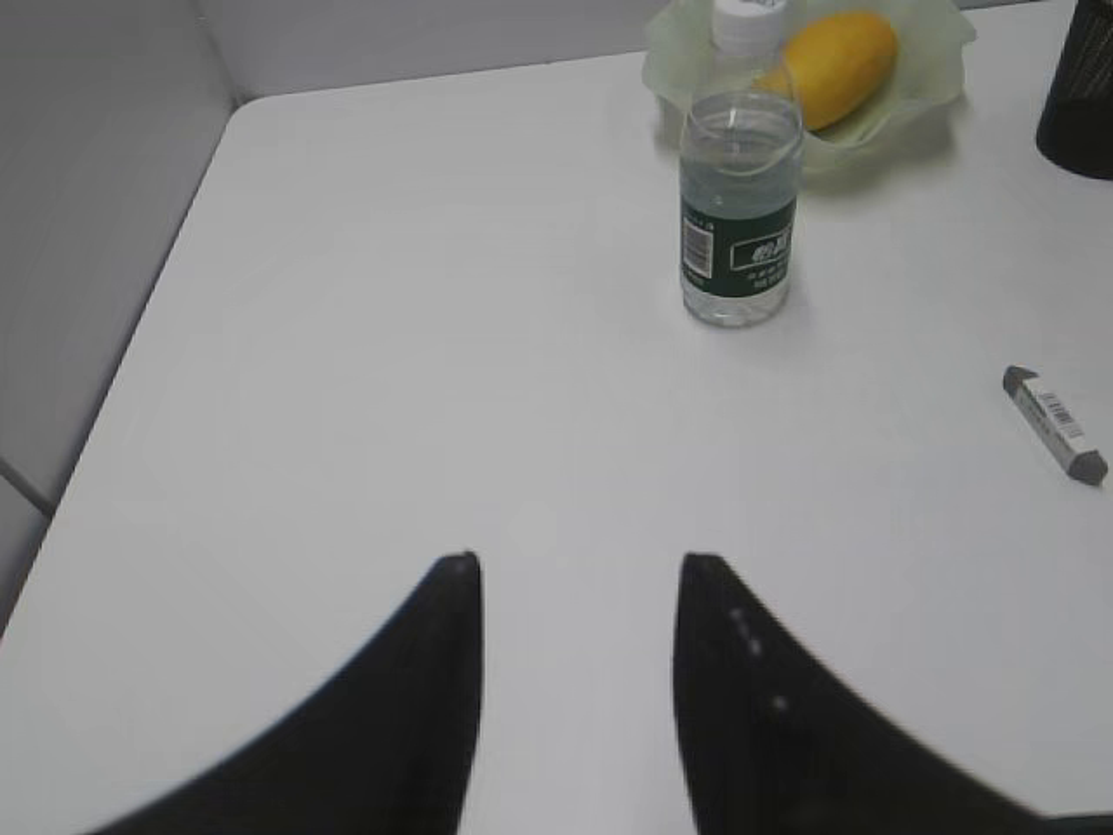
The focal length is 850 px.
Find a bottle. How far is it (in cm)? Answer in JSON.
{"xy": [743, 126], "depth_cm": 39.3}
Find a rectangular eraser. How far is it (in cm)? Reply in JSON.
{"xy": [1061, 434], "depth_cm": 38.7}
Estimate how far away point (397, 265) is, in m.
0.54
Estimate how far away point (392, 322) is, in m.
0.51
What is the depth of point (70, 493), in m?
0.45
